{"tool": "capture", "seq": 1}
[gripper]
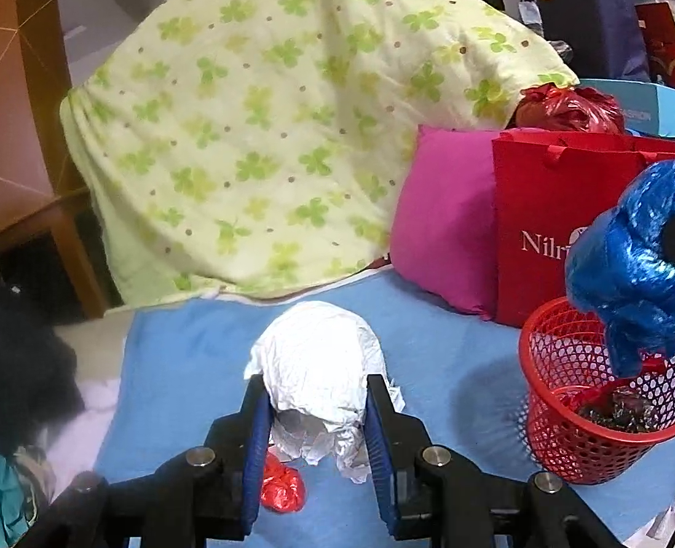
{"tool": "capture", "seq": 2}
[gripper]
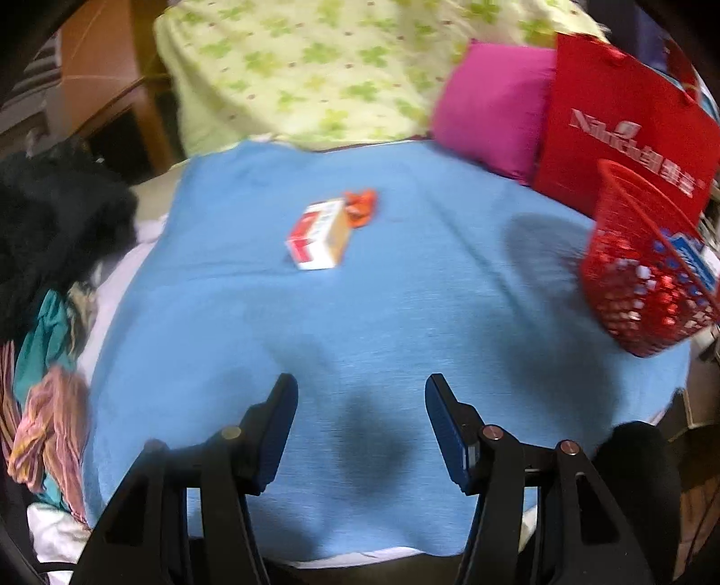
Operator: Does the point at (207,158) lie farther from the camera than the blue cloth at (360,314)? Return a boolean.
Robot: True
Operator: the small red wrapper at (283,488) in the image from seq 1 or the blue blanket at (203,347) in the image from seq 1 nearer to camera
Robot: The small red wrapper
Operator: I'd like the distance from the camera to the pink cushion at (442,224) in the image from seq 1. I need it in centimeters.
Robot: Approximately 71.2 centimeters
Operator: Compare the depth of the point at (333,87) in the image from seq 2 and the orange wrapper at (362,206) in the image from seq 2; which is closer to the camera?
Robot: The orange wrapper at (362,206) in the image from seq 2
